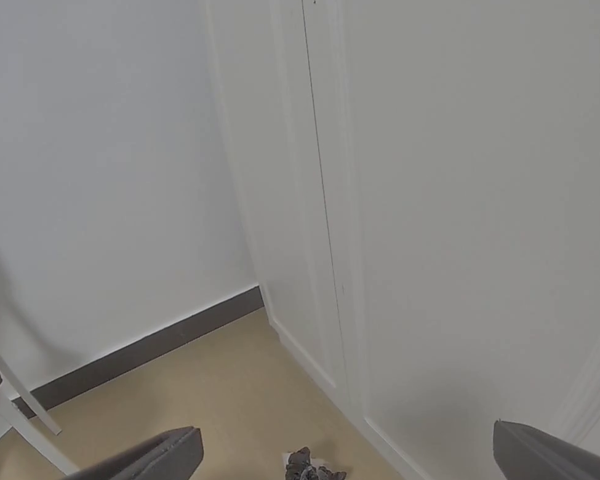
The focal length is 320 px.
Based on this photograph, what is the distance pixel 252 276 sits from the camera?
1.093 meters

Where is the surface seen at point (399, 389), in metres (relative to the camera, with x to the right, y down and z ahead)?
(0.135, 0.207, 0.396)

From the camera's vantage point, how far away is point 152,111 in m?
0.773

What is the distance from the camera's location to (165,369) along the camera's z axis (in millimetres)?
940

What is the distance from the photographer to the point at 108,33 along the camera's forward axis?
0.646 meters

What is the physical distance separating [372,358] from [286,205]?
10.69 inches

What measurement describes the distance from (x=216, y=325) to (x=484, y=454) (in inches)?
37.20

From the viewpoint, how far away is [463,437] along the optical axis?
0.987 ft

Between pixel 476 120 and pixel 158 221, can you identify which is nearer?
pixel 476 120

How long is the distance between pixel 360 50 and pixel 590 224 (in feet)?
0.749

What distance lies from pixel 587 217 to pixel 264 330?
1.000 meters

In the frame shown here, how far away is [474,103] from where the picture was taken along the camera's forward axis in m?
0.184

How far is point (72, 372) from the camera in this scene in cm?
84.5

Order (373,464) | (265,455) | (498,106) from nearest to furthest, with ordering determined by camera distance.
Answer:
(498,106), (373,464), (265,455)

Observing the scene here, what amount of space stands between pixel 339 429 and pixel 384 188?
24.48 inches

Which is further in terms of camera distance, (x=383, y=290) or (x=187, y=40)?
(x=187, y=40)

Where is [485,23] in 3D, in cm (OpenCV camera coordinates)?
(10.9, -13.8, 15.5)

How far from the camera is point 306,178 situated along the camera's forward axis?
426 millimetres

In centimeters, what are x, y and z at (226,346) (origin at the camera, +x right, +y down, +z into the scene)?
(-24.8, 34.2, 100.2)

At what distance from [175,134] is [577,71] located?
0.874 m

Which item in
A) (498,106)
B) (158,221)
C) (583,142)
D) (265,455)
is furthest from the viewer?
(158,221)

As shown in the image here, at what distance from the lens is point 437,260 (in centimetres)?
26.3

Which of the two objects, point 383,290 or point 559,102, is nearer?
point 559,102
